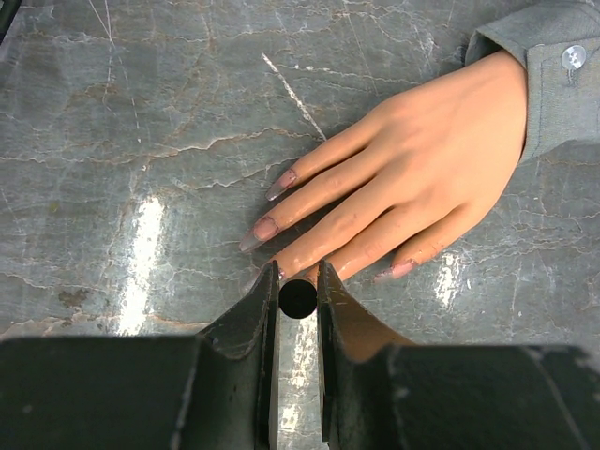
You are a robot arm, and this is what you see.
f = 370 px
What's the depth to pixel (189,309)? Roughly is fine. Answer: About 20 cm.
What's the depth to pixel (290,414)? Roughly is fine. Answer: About 21 cm.
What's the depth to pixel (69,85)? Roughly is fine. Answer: About 18 cm.
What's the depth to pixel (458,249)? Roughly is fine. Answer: About 23 cm.
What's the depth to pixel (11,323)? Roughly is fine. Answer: About 18 cm.
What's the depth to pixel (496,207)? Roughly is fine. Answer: About 23 cm.
